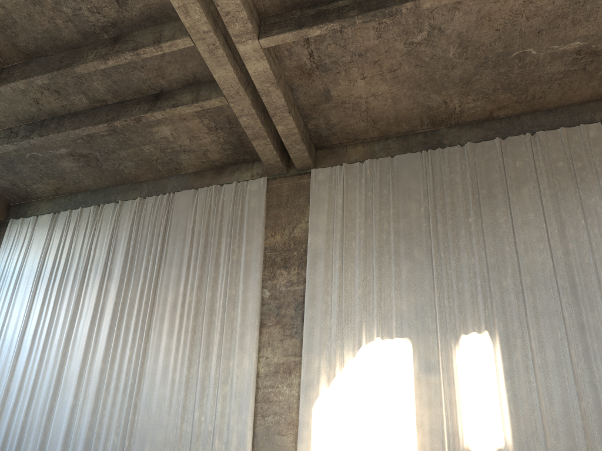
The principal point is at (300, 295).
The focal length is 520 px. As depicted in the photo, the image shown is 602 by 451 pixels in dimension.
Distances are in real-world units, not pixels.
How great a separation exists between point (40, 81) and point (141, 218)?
12.5 ft

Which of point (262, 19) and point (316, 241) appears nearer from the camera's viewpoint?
point (262, 19)

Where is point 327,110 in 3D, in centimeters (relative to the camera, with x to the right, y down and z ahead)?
(56, -398, 1112)

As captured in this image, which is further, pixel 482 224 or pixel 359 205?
pixel 359 205

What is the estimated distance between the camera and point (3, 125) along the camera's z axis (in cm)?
1192

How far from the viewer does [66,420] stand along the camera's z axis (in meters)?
11.0

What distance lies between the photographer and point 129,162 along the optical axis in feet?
42.6

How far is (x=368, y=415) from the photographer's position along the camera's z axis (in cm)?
922

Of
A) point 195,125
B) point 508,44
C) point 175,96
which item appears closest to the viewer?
point 508,44

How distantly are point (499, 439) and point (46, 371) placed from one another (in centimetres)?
968

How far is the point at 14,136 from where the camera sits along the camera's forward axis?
11.8 m

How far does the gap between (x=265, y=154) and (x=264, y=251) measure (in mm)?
2203

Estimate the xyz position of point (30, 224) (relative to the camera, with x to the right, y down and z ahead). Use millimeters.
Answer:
(-7344, -1939, 14047)

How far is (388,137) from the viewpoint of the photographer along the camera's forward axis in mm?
11781

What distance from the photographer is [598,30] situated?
359 inches

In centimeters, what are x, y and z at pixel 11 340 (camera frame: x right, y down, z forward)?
(-700, 110, 1250)

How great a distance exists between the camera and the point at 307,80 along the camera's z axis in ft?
34.1

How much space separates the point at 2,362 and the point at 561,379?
12026 mm

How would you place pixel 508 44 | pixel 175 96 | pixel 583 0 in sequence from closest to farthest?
pixel 583 0, pixel 508 44, pixel 175 96

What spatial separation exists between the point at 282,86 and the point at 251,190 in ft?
8.93

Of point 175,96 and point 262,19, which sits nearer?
point 262,19

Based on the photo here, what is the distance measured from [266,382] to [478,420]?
3.99 meters

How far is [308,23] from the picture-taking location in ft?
28.7
